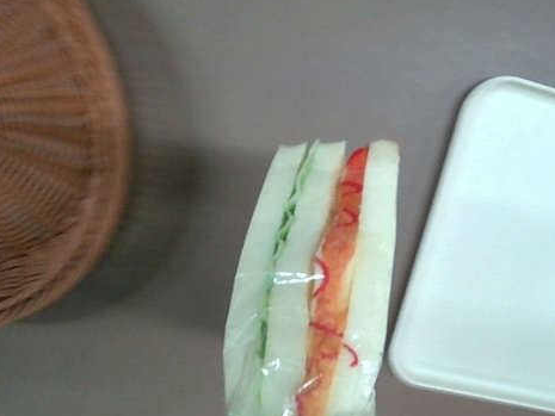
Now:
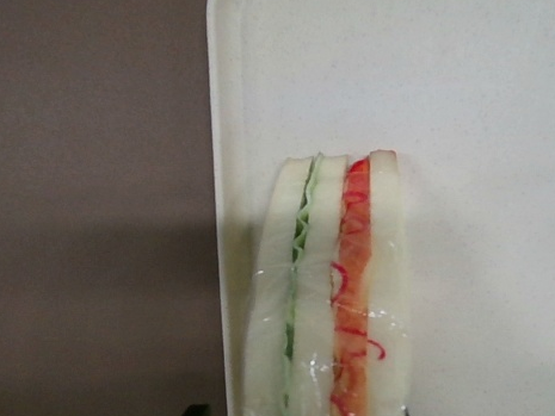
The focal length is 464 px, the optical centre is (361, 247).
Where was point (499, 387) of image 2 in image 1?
[536, 325]
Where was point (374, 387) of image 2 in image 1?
moved
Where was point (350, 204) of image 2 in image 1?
moved
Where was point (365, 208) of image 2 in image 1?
moved
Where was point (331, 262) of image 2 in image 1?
moved
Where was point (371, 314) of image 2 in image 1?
moved
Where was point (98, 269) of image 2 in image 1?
hidden
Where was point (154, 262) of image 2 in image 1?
hidden
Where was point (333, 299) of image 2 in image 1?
moved
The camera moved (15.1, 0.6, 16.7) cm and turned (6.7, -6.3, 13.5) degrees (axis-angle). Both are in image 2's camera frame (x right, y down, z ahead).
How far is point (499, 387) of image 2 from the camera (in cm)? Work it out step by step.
Match in image 1: (536, 325)
Lens distortion: small
Without the rotation = (536, 325) rotated by (-6.7, 6.3, -13.5) degrees = (623, 334)
Parallax in x = 623 - 499 = 124 px
Pixels from centre = 623 - 361 = 262 px
Depth = (focal length * move right - pixels from centre * move ahead) / parallax = (464 * 15.1 - 262 * 16.7) / 124 = (7006.4 - 4375.4) / 124 = 2631 / 124 = 21.2 cm
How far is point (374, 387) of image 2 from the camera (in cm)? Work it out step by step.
Match in image 1: it moved, so can't triangulate
Estimated depth ~ 13.6 cm
